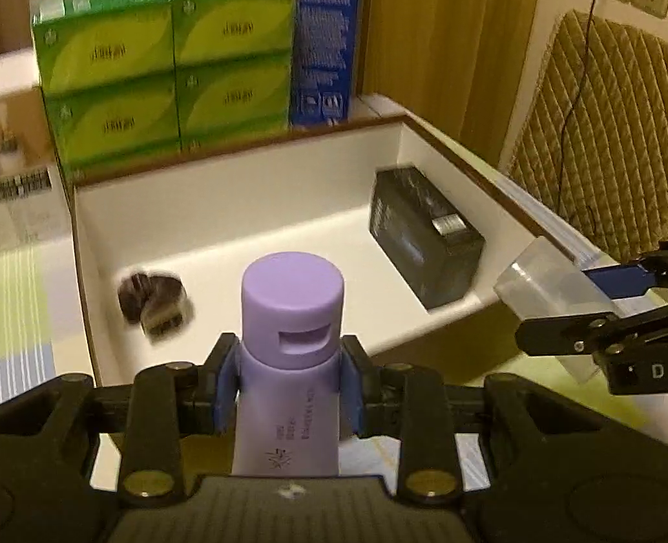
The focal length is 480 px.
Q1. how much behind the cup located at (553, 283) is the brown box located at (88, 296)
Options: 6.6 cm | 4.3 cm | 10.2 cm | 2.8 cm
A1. 6.6 cm

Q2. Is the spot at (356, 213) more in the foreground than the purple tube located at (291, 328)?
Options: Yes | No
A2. No

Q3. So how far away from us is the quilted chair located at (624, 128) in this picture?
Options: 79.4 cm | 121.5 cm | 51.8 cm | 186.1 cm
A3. 79.4 cm

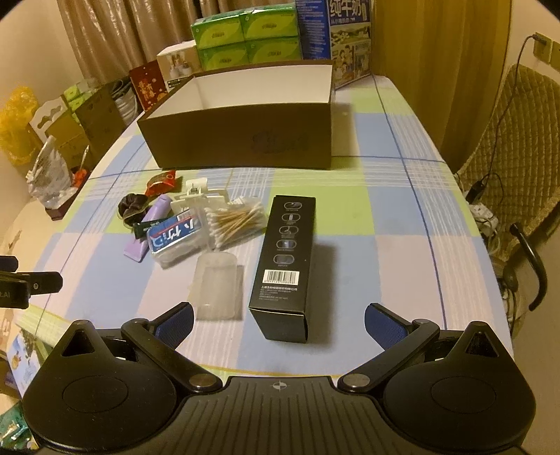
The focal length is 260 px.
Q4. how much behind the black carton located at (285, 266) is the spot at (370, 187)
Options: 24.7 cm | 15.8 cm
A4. 15.8 cm

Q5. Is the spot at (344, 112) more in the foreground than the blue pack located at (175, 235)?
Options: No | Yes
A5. No

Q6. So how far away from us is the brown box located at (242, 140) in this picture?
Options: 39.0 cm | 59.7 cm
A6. 39.0 cm

